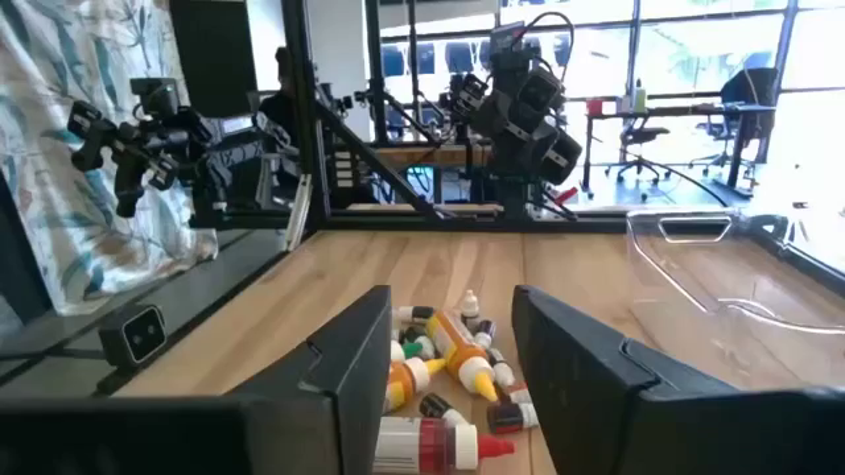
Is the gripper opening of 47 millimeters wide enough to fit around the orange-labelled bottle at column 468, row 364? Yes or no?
Yes
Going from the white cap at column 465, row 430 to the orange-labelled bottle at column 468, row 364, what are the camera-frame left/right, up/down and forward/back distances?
Right by 9 millimeters; up by 23 millimeters; forward by 71 millimeters
